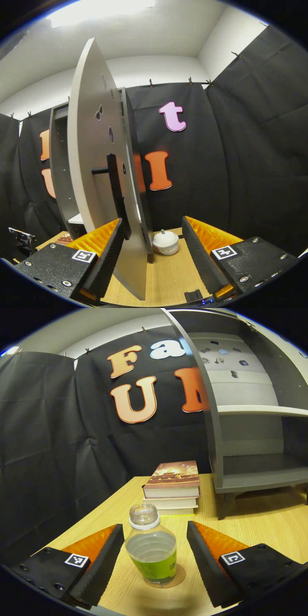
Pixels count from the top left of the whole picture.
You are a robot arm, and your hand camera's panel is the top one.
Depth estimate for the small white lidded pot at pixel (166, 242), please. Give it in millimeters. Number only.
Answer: 540
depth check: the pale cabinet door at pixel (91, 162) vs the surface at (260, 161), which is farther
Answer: surface at (260, 161)
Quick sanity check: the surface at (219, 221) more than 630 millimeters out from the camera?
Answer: Yes
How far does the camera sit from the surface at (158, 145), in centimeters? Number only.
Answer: 97.0
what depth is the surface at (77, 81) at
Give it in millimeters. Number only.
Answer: 158
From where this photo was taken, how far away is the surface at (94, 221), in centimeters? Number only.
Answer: 14.2
